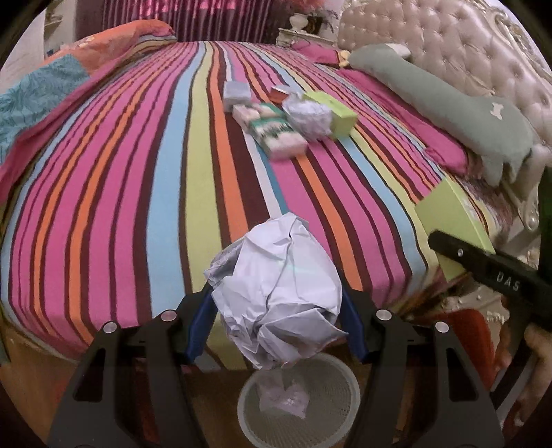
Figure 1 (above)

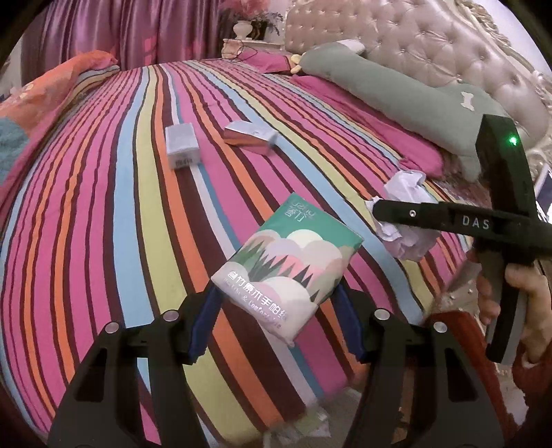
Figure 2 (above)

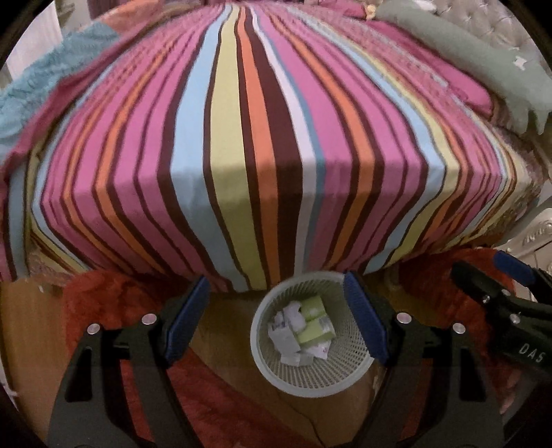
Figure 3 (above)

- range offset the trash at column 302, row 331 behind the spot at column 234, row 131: 0.277 m.
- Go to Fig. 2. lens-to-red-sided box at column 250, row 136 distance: 0.312 m.
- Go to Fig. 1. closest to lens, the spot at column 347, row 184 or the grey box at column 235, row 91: The spot at column 347, row 184.
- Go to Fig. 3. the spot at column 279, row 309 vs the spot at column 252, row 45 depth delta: 0.186 m.
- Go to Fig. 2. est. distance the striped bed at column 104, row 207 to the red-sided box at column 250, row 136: 0.241 m.
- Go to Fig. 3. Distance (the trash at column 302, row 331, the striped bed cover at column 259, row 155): 0.432 m.
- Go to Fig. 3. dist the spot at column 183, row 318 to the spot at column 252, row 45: 0.422 m.
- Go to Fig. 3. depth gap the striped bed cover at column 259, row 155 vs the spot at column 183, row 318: 0.103 m.
